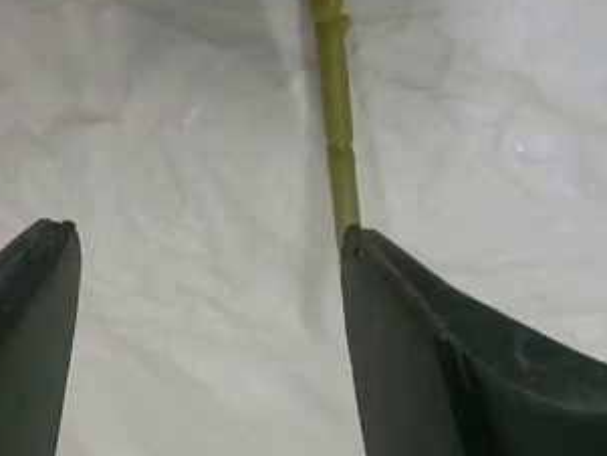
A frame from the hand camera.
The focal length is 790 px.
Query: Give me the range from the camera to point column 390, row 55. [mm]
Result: It's roughly 160 millimeters from the lens.
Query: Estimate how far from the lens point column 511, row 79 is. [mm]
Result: Depth: 165 millimeters.
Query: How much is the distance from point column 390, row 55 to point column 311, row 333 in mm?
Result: Approximately 96 millimeters.
